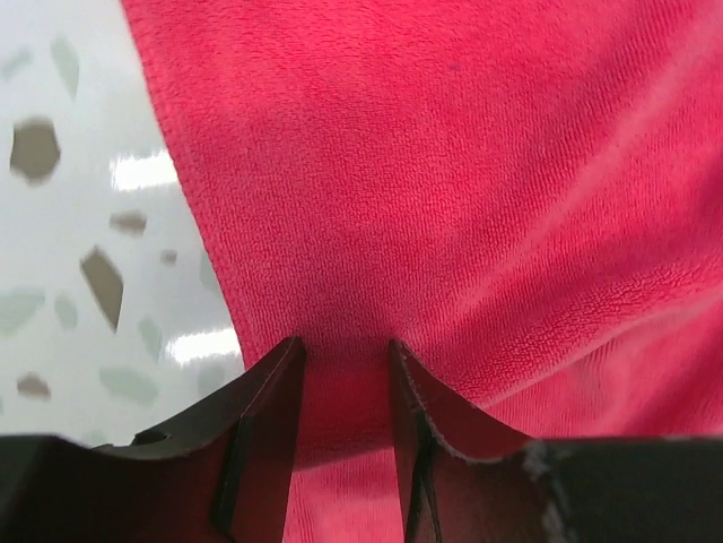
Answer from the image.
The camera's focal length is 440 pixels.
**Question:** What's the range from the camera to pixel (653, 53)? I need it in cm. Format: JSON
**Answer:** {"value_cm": 12.8}

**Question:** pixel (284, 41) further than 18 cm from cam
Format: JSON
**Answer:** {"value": false}

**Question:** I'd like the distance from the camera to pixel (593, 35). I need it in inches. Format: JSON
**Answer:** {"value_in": 5.0}

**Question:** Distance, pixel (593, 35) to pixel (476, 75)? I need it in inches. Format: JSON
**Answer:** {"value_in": 1.4}

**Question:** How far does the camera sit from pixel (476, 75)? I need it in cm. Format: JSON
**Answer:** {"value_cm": 12.8}

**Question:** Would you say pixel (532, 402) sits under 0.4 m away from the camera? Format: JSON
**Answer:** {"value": true}

